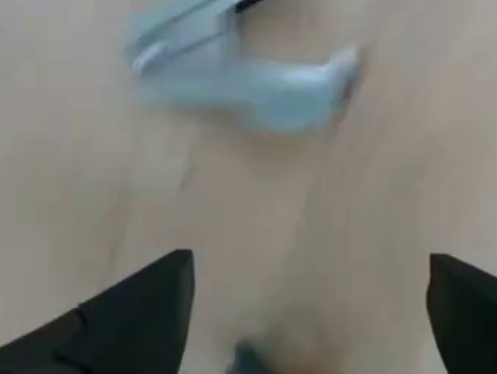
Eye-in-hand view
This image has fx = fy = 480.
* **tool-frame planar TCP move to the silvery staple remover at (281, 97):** left by 0.5 cm; up by 3.4 cm
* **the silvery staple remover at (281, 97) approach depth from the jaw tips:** 3.6 cm
